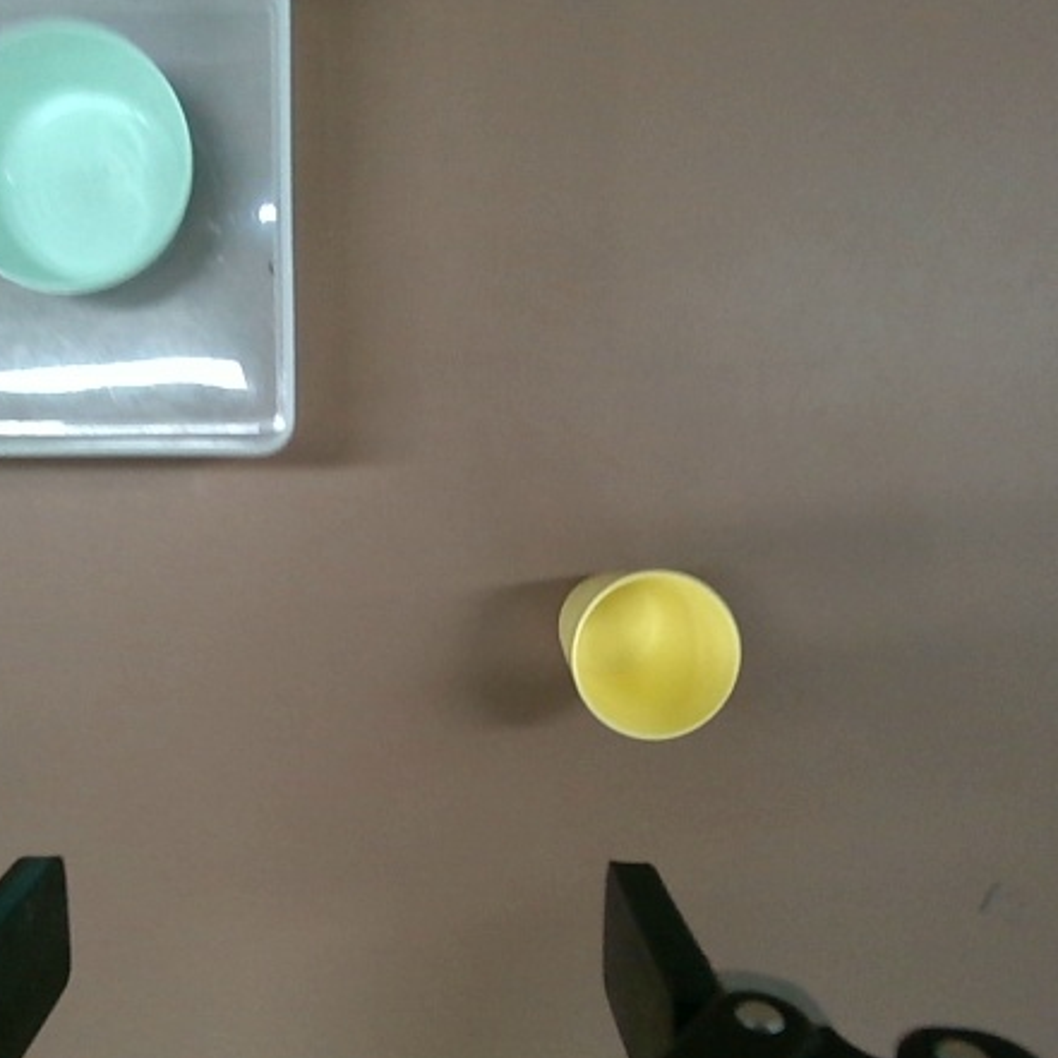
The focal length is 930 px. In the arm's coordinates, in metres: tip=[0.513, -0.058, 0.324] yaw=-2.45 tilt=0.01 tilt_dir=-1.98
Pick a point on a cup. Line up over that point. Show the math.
Cup: pixel (651, 639)
Going straight down, the gripper lands at: (367, 633)
Gap right in the image ≈ 0.146 m
Gap up in the image ≈ -0.004 m
Image right, in the arm's axes = (cos(yaw), sin(yaw)) = (cos(-2.45), sin(-2.45)) = (-0.770, -0.638)
Image up, in the arm's axes = (-sin(yaw), cos(yaw)) = (0.638, -0.770)
Move = gap right · image right + gap up · image up = 0.146 · (-0.770, -0.638) + (-0.004) · (0.638, -0.770) = (-0.115, -0.090) m
Goal = tip + move = (0.513, -0.058) + (-0.115, -0.090) = (0.398, -0.148) m
Distance to move = √((-0.115)² + (-0.090)²) = 0.146 m
Lined up to begin with (within 0.02 m)? 0.146 ≥ 0.02, so no
